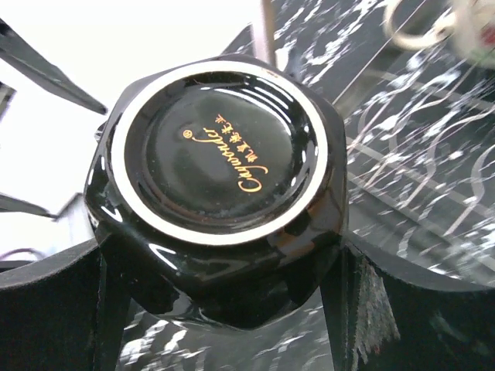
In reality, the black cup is 7.5 cm wide.
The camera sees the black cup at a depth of 8.5 cm.
